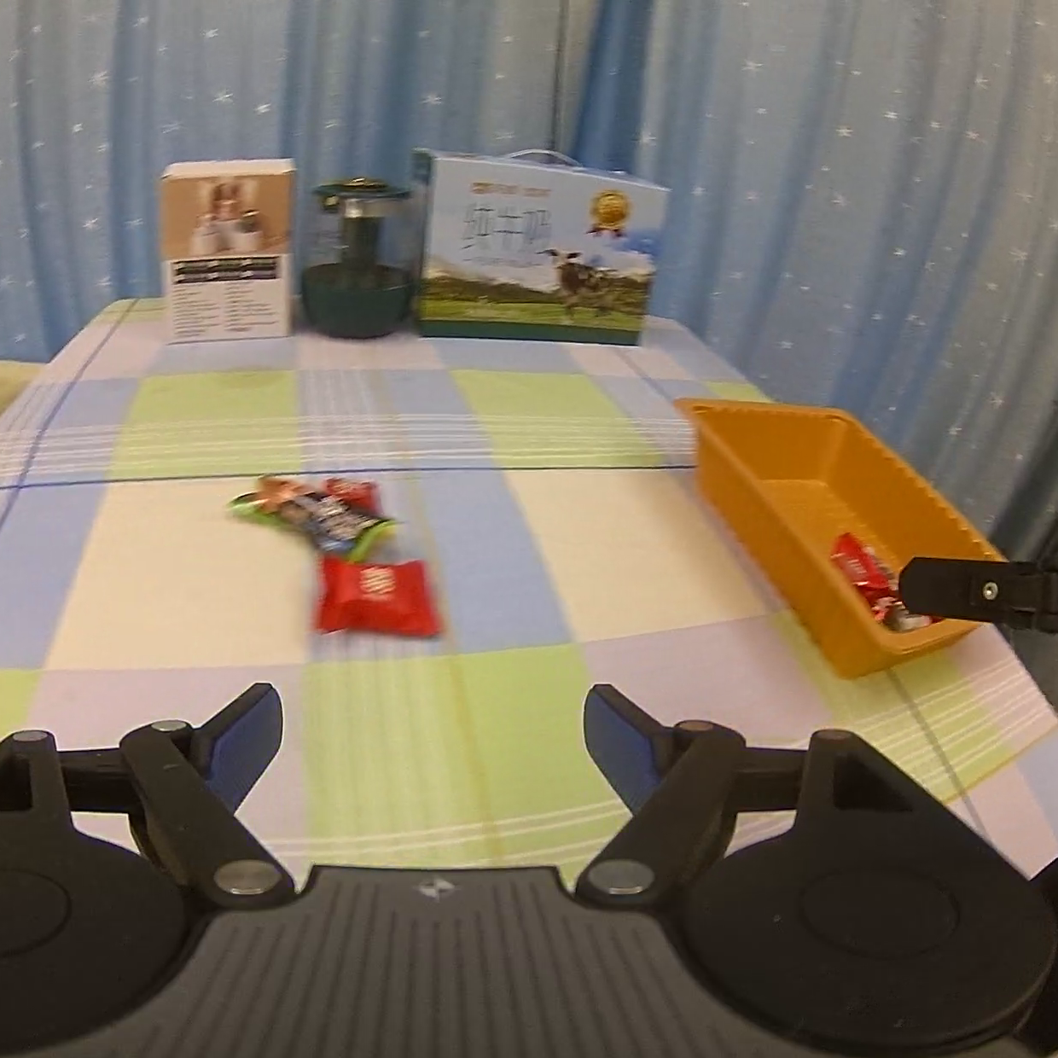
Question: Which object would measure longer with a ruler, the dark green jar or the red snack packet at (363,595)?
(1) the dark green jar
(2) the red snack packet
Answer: 1

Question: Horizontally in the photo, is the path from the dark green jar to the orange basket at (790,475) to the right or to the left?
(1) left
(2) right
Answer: 2

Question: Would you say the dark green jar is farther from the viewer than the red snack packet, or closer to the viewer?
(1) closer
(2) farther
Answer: 2

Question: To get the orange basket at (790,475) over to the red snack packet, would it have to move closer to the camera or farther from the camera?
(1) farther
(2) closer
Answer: 2

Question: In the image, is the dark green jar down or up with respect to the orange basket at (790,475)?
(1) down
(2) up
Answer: 2

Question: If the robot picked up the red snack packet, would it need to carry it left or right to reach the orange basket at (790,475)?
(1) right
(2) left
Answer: 1

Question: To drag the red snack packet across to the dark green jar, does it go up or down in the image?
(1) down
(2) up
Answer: 2

